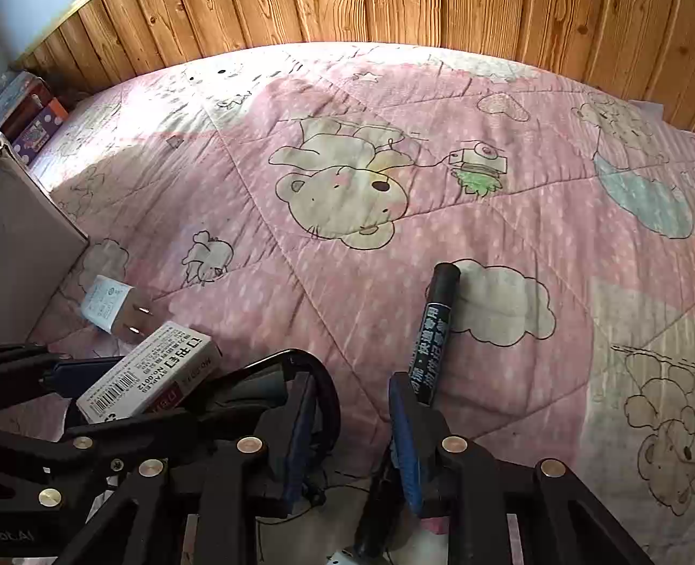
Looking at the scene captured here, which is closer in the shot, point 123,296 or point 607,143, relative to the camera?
point 123,296

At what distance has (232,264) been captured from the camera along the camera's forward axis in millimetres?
183

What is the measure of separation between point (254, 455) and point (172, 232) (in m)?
0.18

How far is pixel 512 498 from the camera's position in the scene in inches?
2.29

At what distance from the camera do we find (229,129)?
10.12 inches

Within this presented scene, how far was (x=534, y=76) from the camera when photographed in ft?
0.88

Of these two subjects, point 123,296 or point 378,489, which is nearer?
point 378,489

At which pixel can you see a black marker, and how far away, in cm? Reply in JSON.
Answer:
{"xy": [433, 333], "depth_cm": 13.7}

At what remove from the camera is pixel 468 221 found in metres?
0.18

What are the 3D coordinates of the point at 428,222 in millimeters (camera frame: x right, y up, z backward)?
(45, 33, -180)

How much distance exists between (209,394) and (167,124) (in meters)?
0.30

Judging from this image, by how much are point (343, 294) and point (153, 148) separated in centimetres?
25.7

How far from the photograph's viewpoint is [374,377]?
141 mm

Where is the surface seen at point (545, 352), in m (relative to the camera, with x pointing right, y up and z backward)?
(0.094, -0.033, -0.135)

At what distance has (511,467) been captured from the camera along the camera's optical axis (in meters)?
0.07

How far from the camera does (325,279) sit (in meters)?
0.17

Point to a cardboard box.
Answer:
[2,255]

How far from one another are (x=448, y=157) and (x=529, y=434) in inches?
6.95

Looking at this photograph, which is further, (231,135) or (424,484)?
(231,135)
